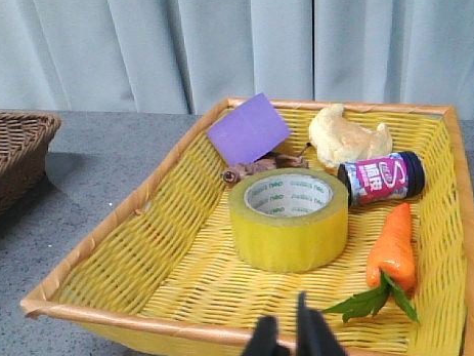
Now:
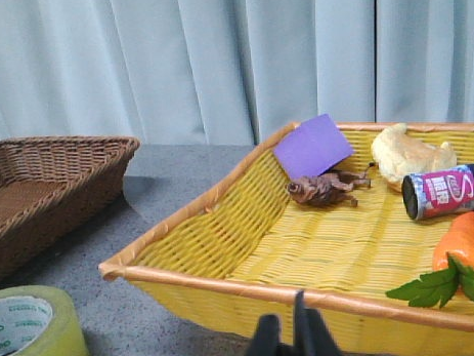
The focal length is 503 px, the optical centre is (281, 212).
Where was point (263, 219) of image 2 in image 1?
[199, 211]
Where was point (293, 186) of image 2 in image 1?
[229, 175]
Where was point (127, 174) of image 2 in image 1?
[50, 151]
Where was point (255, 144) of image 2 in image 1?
[189, 114]
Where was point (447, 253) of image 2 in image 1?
[380, 266]
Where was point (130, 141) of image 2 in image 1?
[50, 119]
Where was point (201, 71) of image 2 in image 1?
[126, 34]
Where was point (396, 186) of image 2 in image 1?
[333, 171]
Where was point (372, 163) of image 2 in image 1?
[309, 143]
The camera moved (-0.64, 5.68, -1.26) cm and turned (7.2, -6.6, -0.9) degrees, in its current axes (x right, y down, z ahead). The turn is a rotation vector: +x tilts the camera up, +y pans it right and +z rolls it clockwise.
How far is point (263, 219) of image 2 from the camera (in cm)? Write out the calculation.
Same point in image 1: (199, 211)
Lens distortion: small
With the camera's turn undone = (199, 211) rotated by (-7.2, 6.6, 0.9) degrees = (257, 273)
Disparity in y = 273 − 219 = 54 px
Pixels from centre = 273 − 212 = 61 px
Depth = (focal length × move down − pixels from centre × move ahead) ÷ disparity = (503 × 5.68 − 61 × (-1.26)) ÷ 54 = (2857.04 − (-76.86)) ÷ 54 = 2933.9 ÷ 54 = 54.3 cm
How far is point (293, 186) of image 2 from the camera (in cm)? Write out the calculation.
Same point in image 1: (229, 175)
Lens distortion: small
With the camera's turn undone = (229, 175) rotated by (-7.2, 6.6, 0.9) degrees = (287, 238)
Disparity in y = 238 − 186 = 52 px
Pixels from centre = 238 − 212 = 26 px
Depth = (focal length × move down − pixels from centre × move ahead) ÷ disparity = (503 × 5.68 − 26 × (-1.26)) ÷ 52 = (2857.04 − (-32.76)) ÷ 52 = 2889.8 ÷ 52 = 55.6 cm
